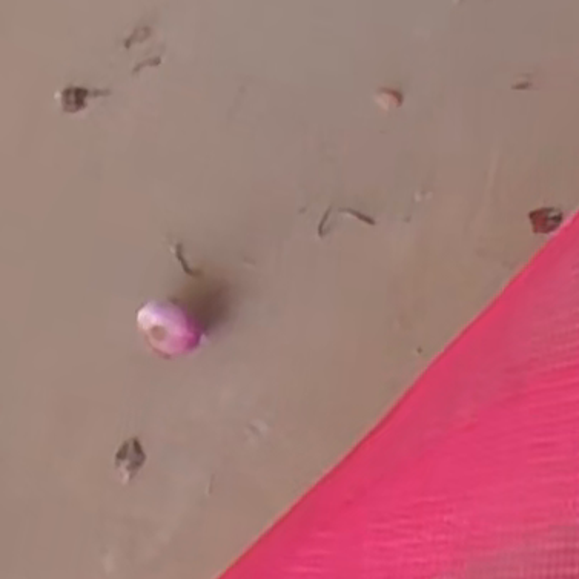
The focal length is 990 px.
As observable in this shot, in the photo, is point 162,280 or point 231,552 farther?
point 162,280

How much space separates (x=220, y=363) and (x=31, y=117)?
49.1 cm

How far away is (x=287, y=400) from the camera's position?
1.018 m

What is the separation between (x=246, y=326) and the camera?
3.459 ft

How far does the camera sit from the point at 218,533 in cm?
95.3

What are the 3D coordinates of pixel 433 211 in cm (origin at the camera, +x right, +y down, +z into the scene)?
(16.4, -9.0, 111.0)

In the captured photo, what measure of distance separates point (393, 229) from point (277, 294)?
15.3cm

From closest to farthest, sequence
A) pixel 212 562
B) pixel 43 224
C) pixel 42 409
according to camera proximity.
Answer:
pixel 212 562 < pixel 42 409 < pixel 43 224

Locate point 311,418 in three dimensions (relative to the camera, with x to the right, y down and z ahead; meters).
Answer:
(0.023, 0.128, 1.011)

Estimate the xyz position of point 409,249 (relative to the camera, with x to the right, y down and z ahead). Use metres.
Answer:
(0.133, -0.045, 1.089)

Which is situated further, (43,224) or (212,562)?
(43,224)

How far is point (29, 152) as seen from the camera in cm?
127.7

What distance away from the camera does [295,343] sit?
1.043 metres

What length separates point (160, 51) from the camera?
1376mm

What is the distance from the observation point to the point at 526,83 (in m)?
1.210

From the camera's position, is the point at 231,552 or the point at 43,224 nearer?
the point at 231,552

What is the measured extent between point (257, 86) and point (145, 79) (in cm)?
15.9

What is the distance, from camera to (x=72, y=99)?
53.13 inches

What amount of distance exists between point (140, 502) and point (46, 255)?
0.332 metres

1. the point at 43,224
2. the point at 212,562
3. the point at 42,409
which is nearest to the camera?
the point at 212,562

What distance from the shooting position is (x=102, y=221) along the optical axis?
3.851 ft

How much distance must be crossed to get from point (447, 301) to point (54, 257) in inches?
17.67

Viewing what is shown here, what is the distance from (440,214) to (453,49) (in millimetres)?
441
